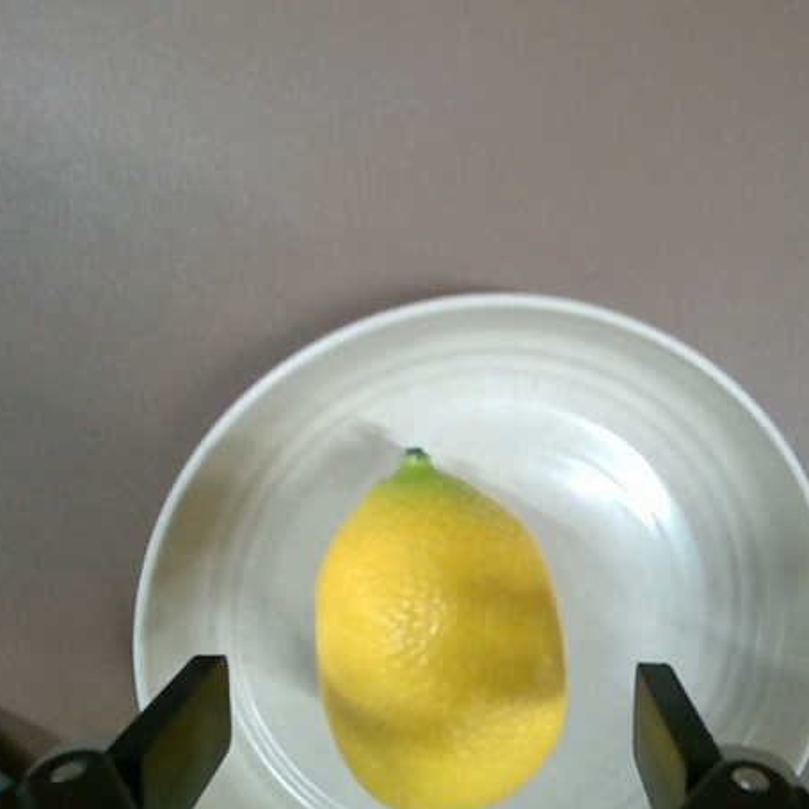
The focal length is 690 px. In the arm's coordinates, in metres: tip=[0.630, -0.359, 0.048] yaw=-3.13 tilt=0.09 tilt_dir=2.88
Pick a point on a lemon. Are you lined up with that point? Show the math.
Lemon: at (441, 665)
Where the gripper would land: (433, 694)
Gap right in the picture ~ 0.002 m
Gap up in the picture ~ 0.009 m
Picture right, in the arm's axes = (cos(yaw), sin(yaw)) = (cos(-3.13), sin(-3.13)) = (-1.000, -0.012)
Picture up, in the arm's axes = (-sin(yaw), cos(yaw)) = (0.012, -1.000)
Move = gap right * picture right + gap up * picture up = 0.002 * (-1.000, -0.012) + 0.009 * (0.012, -1.000) = (-0.002, -0.009) m
Target = tip + move = (0.630, -0.359) + (-0.002, -0.009) = (0.628, -0.368) m
Distance to move = sqrt((-0.002)**2 + (-0.009)**2) = 0.009 m
Lined up (within 0.02 m)? 0.009 < 0.02, so yes
